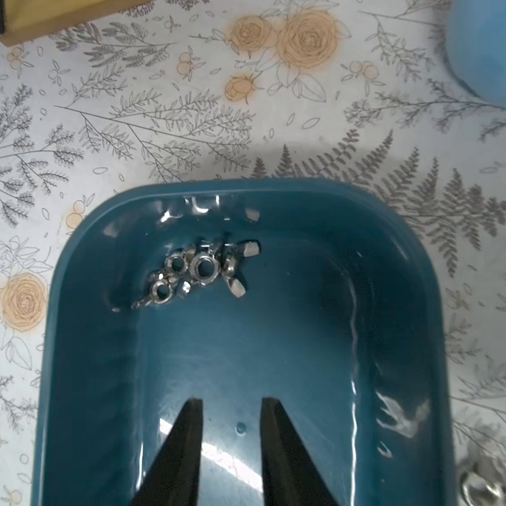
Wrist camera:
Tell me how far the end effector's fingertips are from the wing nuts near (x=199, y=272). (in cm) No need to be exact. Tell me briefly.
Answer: Approximately 10 cm.
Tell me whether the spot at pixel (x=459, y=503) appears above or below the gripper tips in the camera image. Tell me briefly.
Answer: In the camera image, the spot at pixel (x=459, y=503) is below the gripper tips.
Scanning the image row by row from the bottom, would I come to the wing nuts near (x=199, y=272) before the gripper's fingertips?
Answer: No.
